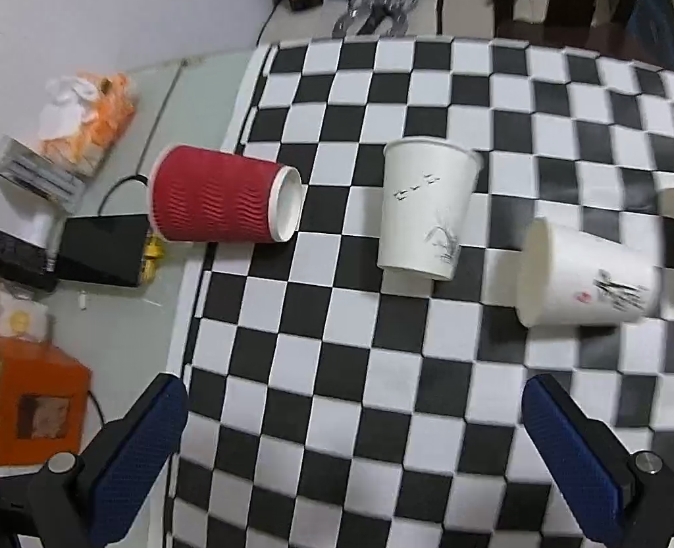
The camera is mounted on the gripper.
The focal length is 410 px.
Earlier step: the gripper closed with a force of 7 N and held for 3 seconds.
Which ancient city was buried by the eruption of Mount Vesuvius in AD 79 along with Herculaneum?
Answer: Pompeii
Now determine: the spot at (81, 132) or the checkered table @ (351, 404), which is farther from the camera?
Answer: the spot at (81, 132)
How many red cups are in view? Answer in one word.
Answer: One
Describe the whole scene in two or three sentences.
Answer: Paper cups sit on a black-and-white checkered surface, with a red ribbed one on its side and white ones decorated with small drawings. Two gripper fingers with blue pads reach in from the bottom corners. Along the left is a pale surface cluttered with an orange box, a dark object and a crumpled orange and white item.
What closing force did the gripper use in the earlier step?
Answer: The gripper closed with a force of 7 N.
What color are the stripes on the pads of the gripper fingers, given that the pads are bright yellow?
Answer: The pads on the gripper fingers are blue, not bright yellow.
Guess how far the spot @ (139, 126) is from the lens.
Answer: about 0.44m
